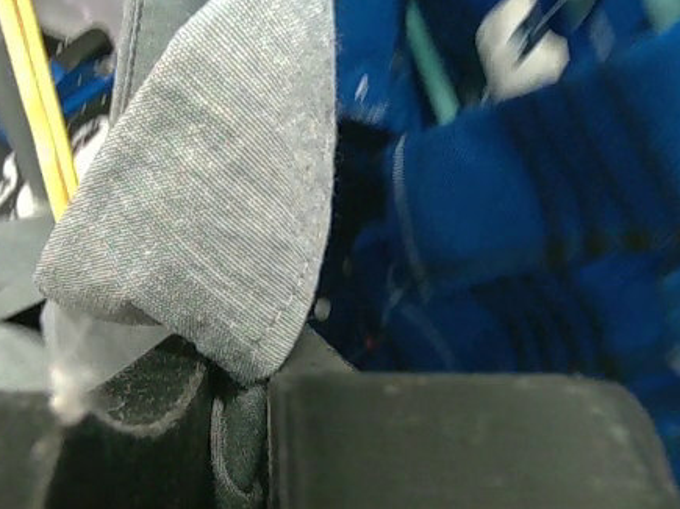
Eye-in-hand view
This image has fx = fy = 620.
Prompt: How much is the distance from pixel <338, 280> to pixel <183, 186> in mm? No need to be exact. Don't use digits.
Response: Two hundred sixty-nine millimetres

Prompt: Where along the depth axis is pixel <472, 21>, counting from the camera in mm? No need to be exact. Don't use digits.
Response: Two hundred thirteen millimetres

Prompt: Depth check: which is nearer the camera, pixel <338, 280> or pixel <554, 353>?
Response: Pixel <554, 353>

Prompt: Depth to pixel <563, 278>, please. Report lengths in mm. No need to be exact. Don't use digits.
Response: One hundred forty-nine millimetres

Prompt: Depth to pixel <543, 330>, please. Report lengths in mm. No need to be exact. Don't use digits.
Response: One hundred sixty-five millimetres

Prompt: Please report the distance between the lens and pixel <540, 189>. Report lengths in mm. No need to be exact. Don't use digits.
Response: One hundred forty-two millimetres

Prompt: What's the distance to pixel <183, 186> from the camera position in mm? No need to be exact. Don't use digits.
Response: Eighty-six millimetres

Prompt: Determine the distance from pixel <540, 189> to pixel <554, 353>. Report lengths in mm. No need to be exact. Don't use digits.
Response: Forty-eight millimetres

